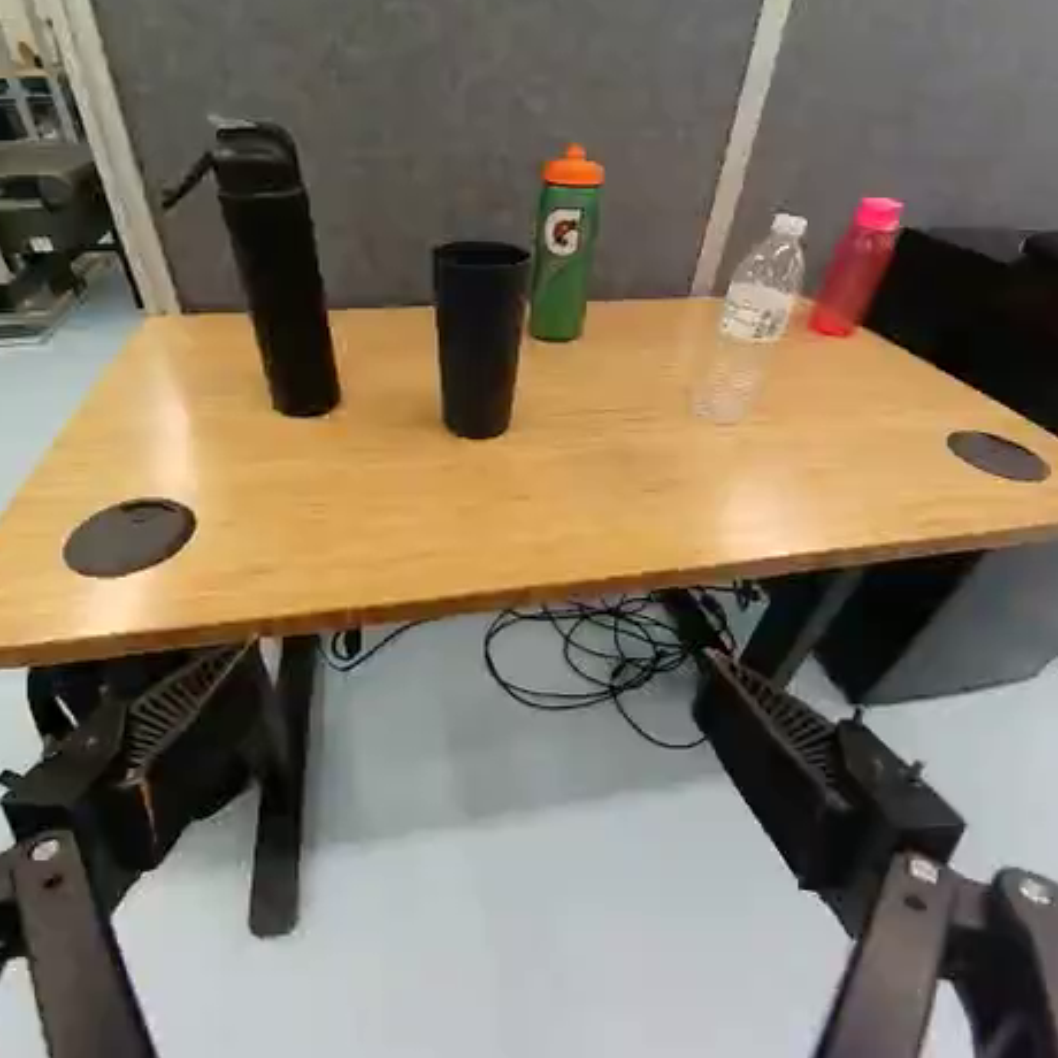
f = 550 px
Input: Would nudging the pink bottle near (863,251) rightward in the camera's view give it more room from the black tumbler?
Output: Yes
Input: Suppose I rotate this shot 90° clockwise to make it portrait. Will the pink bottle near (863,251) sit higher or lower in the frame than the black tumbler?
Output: Lower
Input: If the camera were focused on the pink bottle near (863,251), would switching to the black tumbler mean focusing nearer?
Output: Yes
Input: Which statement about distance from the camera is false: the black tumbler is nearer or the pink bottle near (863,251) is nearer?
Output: The pink bottle is nearer
